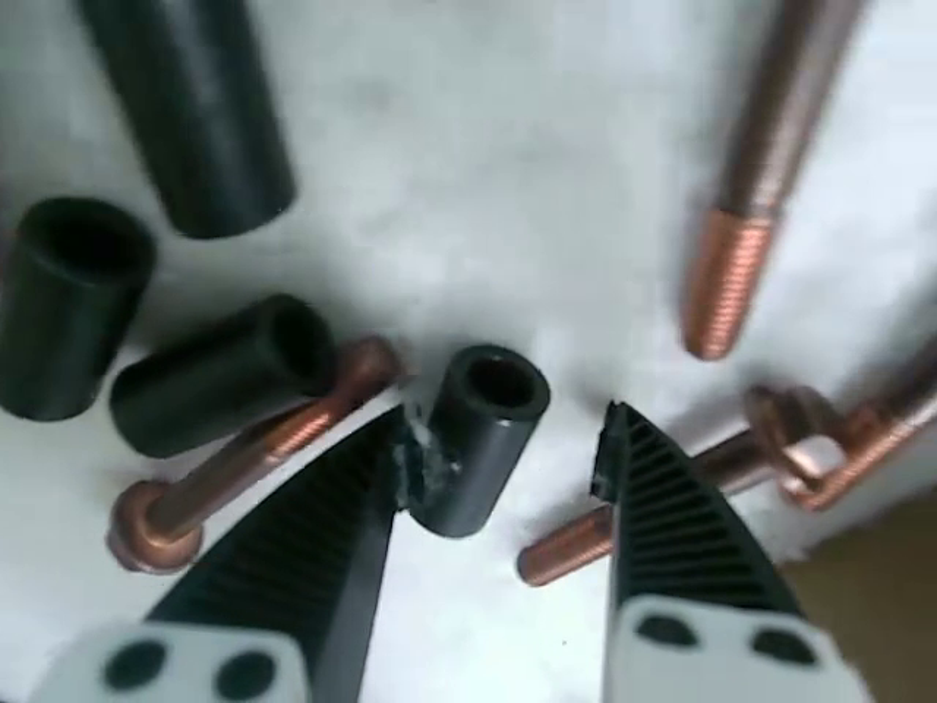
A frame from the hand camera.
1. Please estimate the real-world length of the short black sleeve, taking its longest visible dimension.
Around 4.2 centimeters
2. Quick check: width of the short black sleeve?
Around 1.9 centimeters
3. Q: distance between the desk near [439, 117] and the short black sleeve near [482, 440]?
Around 5.7 centimeters
